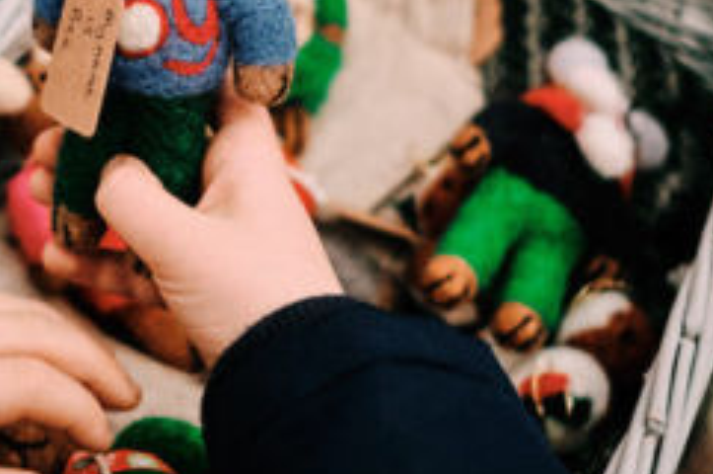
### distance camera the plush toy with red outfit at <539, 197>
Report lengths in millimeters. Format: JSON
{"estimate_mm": 668}

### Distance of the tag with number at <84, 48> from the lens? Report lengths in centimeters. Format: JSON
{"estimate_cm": 52.5}

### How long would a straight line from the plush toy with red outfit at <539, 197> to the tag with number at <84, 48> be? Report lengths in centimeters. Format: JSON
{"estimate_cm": 23.2}

